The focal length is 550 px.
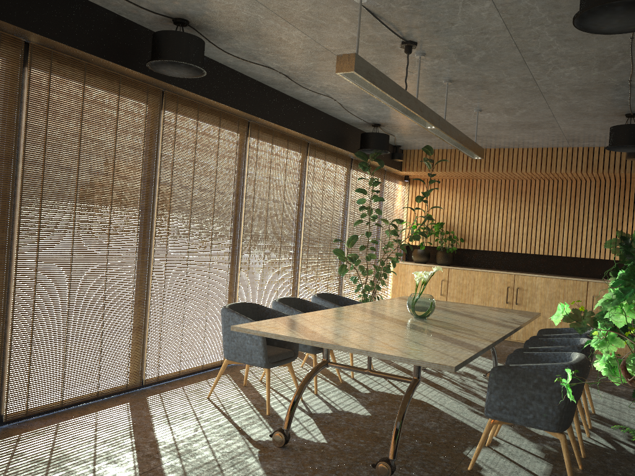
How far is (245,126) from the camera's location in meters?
6.81

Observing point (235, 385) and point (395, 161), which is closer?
point (235, 385)

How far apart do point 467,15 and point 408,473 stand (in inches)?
138

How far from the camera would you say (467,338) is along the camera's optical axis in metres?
4.61

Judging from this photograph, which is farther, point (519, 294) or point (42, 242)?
point (519, 294)

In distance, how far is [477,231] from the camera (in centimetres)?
1119

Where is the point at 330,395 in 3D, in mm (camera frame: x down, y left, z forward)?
(1687, -136, 5878)

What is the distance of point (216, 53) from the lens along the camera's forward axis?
5.66 metres

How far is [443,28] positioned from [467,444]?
3.53m

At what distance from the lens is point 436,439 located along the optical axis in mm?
4806

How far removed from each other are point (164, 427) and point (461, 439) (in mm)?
2566

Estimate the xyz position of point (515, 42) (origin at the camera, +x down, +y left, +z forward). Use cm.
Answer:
(-169, -172, 476)

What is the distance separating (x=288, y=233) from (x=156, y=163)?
104 inches

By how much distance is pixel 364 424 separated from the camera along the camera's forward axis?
16.5ft

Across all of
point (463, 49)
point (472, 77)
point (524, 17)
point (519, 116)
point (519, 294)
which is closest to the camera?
point (524, 17)

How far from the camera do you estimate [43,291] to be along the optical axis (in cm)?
460

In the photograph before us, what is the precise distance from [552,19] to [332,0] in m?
1.70

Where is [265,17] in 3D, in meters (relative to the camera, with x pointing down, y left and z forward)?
(-1.85, 0.44, 4.62)

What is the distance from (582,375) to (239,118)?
15.3 ft

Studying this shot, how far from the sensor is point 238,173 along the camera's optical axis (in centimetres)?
676

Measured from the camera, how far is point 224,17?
4.68 metres

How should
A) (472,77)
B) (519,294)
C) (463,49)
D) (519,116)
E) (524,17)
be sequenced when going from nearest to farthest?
(524,17)
(463,49)
(472,77)
(519,116)
(519,294)
